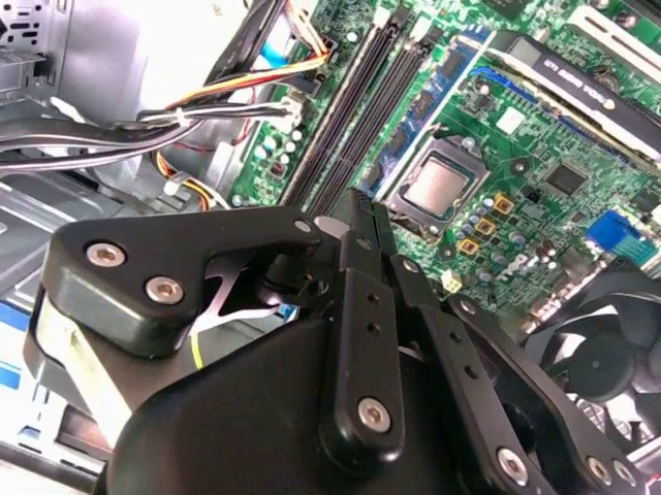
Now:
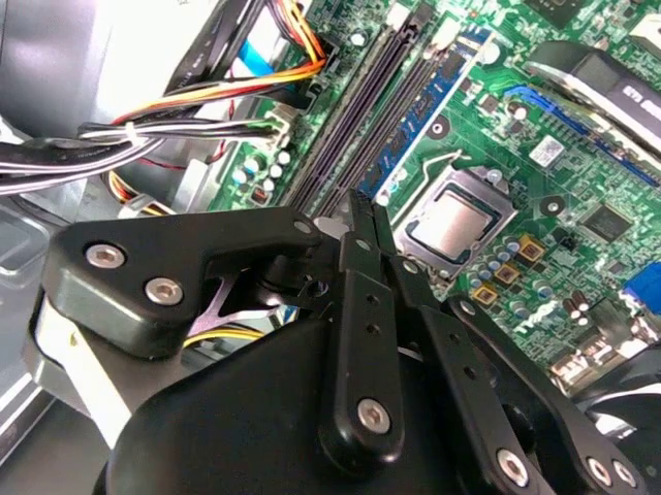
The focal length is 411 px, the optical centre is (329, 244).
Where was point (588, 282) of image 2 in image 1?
[555, 231]
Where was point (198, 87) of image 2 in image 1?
[231, 77]
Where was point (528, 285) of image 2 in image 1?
[505, 236]
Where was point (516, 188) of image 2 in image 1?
[488, 152]
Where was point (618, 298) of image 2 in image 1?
[581, 245]
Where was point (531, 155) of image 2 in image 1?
[498, 124]
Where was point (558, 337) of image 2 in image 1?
[534, 283]
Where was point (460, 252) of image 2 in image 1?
[445, 209]
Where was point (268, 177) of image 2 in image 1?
[283, 153]
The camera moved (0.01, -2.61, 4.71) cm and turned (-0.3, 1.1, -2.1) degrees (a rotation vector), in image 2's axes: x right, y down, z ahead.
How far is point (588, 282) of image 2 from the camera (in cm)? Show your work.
In image 1: (555, 231)
Lens distortion: small
With the camera's turn undone = (555, 231) rotated by (0.3, -1.1, 2.1) degrees = (545, 237)
Parallax in y = 237 - 282 = -45 px
Pixels from centre = 237 - 244 = -7 px
Depth = (focal length × move down - pixels from centre × move ahead) / parallax = (411 × (-2.61) - (-7) × 4.71) / (-45) = (-1072.71 - (-32.97)) / (-45) = -1039.74 / (-45) = 23.1 cm
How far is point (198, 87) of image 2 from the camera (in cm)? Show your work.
In image 1: (231, 77)
Lens distortion: small
With the camera's turn undone = (231, 77) rotated by (0.3, -1.1, 2.1) degrees = (229, 70)
Parallax in x = 229 - 198 = 31 px
Pixels from centre = 229 - 329 = -100 px
Depth = (focal length × move right - pixels from centre × move ahead) / parallax = (411 × 0.01 - (-100) × 4.71) / 31 = (4.11 - (-471)) / 31 = 475.11 / 31 = 15.3 cm
